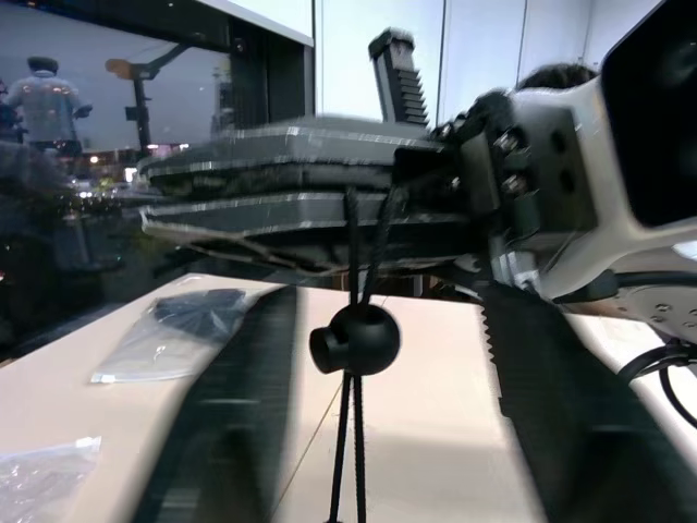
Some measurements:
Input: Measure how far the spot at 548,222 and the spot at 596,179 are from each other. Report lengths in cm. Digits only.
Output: 2.0
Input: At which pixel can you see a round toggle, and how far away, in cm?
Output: 353,338, 9.7 cm
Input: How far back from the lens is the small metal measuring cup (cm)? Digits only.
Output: Not in frame
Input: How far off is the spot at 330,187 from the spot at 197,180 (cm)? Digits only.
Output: 2.8
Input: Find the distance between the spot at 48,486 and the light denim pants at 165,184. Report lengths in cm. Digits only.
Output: Light denim pants not visible
